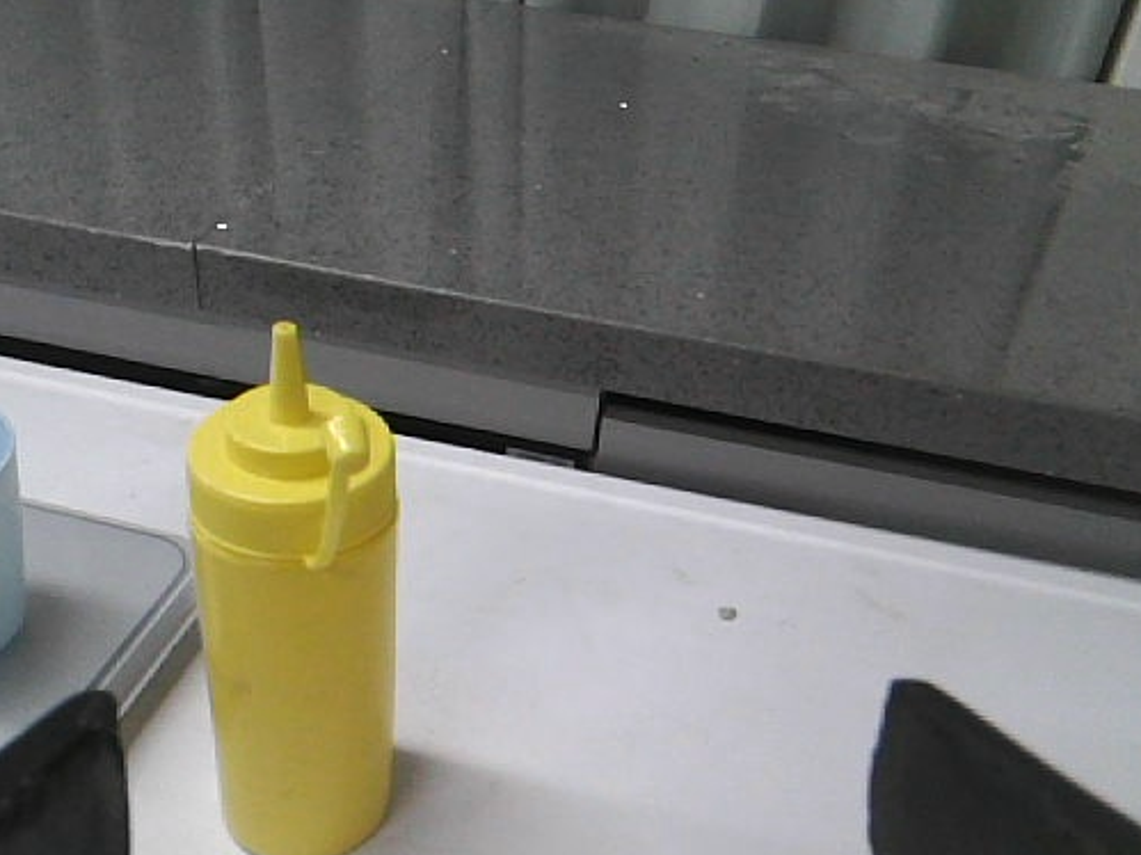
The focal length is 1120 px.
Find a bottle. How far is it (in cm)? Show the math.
Pixel: (291, 465)
Opposite edges: (198, 597), (395, 588)
Size in pixels = sqrt((395 - 198)^2 + (597 - 588)^2) = 197 px
Real size: about 5.9 cm
Distance from the camera = focal length * real size / size in pixels = 1120 * 5.9 / 197 = 33.5 cm
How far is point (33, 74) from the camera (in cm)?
79.9
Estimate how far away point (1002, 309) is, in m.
0.60
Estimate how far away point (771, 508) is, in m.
0.60
